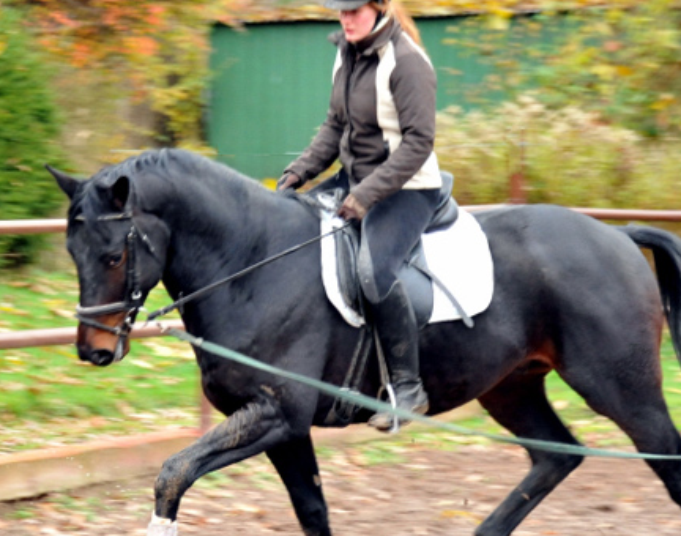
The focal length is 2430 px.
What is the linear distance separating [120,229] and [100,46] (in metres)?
14.9

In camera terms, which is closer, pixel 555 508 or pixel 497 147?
pixel 555 508

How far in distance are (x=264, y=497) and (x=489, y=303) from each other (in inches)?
150

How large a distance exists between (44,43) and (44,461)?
1052 centimetres

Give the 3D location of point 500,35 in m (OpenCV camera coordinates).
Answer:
(1.98, -2.88, 30.20)

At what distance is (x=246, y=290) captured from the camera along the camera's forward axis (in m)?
9.52

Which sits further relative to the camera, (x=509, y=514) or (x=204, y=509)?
(x=204, y=509)

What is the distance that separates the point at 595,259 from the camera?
10389mm

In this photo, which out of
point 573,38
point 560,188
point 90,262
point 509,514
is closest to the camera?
point 90,262

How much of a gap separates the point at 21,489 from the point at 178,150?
10.6 feet

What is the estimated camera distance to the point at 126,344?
922cm

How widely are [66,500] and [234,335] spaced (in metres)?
3.56

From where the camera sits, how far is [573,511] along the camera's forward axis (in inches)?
521

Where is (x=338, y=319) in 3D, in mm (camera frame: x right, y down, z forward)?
(-9, 204, 9703)

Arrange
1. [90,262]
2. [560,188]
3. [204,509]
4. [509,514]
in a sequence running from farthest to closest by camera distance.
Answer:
[560,188], [204,509], [509,514], [90,262]

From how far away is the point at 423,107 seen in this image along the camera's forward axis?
954 cm

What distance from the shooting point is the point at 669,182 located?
831 inches

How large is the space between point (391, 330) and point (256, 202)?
2.46 feet

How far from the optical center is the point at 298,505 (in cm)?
1005

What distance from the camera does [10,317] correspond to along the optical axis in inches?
698

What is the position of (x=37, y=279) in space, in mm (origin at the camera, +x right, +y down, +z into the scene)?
(-2532, 99, 20366)

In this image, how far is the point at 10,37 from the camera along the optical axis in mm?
20949

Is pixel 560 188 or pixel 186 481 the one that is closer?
pixel 186 481
